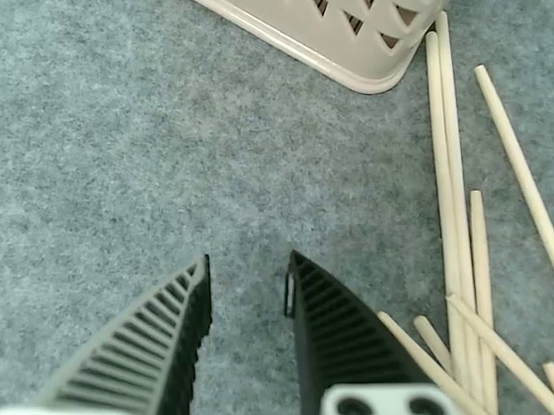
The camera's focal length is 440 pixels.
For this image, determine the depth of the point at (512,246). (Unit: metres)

approx. 0.200 m

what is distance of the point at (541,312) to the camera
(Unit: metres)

approx. 0.194 m

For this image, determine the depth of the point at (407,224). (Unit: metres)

approx. 0.198 m

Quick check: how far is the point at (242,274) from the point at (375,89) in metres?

approx. 0.106 m

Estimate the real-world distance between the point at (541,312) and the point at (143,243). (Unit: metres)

approx. 0.173 m

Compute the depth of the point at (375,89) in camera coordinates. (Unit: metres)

approx. 0.209 m

